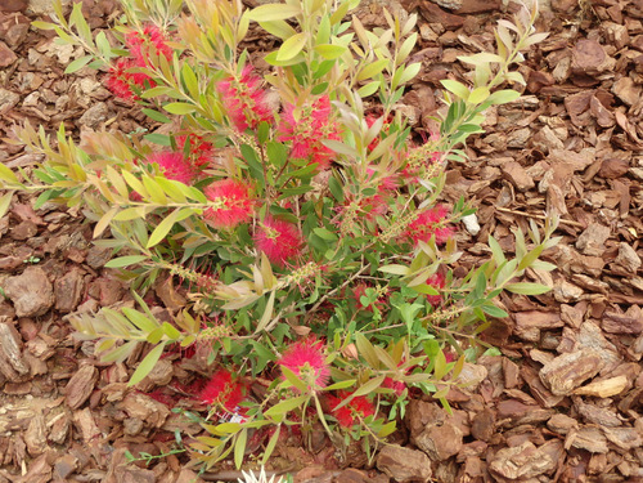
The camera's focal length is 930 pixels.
sensor-to-pink flower cluster at pixel <138, 59> distance (cm): 93.9
lens-to-green leaf at pixel <147, 365> distance (cm): 80.8
the spot at <516, 343> depth (from camera) (cm): 107.8
